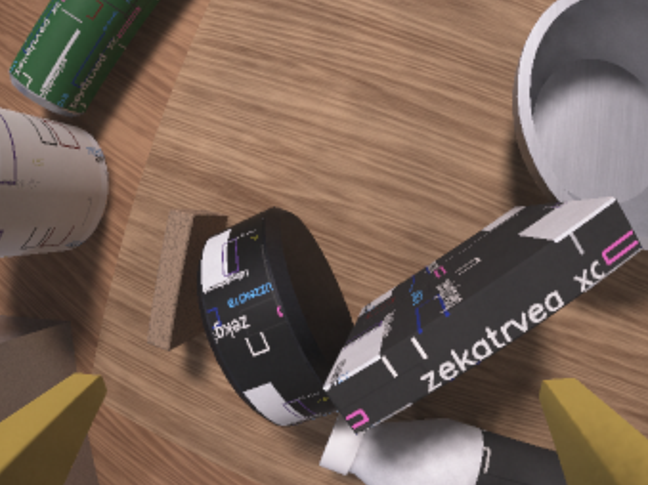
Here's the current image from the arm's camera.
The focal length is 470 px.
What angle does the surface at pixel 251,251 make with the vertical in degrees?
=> 48
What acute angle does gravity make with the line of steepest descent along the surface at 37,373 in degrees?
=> 0
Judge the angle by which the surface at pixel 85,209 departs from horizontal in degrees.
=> 90
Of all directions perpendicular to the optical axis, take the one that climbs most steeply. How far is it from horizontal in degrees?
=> 10
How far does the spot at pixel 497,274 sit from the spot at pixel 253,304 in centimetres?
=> 8
